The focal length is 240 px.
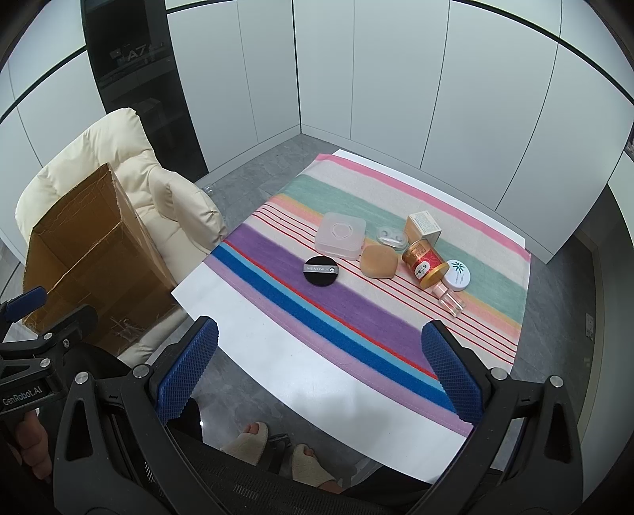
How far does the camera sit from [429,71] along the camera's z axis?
78.1 cm

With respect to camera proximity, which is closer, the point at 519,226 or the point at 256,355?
the point at 256,355

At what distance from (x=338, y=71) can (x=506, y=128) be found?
90.9 centimetres

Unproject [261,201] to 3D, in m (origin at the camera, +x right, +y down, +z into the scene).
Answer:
(-0.278, -0.239, 1.184)

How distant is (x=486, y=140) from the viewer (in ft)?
2.68

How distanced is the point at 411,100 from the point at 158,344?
1316 mm

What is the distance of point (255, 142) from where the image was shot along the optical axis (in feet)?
4.53

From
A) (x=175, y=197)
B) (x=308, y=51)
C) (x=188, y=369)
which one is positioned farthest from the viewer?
(x=308, y=51)

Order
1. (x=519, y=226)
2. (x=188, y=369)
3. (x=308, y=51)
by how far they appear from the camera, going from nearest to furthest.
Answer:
1. (x=188, y=369)
2. (x=519, y=226)
3. (x=308, y=51)

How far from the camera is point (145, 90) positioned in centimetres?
68.8

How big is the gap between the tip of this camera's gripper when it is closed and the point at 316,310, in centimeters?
23.5

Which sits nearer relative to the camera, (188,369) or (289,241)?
(188,369)

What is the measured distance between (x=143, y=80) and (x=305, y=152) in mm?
1047

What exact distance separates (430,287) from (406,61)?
1.04 m

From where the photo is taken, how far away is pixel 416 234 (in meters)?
0.39

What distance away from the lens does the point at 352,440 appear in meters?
0.24

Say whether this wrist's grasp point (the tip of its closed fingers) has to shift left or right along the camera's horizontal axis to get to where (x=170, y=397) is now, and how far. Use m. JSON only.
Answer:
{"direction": "left", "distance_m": 0.050}

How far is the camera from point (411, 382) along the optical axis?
284mm

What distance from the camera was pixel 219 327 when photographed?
0.34 metres

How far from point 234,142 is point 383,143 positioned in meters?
0.85

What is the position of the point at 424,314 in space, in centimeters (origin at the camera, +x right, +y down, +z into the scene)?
(16.7, 10.0, 34.4)

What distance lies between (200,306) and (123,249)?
0.520 ft

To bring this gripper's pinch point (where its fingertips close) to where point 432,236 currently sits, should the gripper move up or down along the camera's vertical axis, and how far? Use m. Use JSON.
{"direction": "up", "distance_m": 0.059}

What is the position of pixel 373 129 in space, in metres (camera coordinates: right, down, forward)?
(0.310, -0.671, 1.223)

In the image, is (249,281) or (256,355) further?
(249,281)

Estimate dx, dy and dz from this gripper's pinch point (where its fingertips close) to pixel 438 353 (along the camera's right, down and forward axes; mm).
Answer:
(49, 7, -43)

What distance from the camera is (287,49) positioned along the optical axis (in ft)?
3.56
